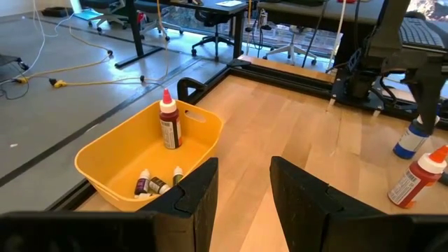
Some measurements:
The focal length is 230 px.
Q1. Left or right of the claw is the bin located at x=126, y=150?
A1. left

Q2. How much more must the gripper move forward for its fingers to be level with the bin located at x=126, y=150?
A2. 10 inches

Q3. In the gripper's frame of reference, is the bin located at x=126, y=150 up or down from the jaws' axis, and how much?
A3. down 4 inches

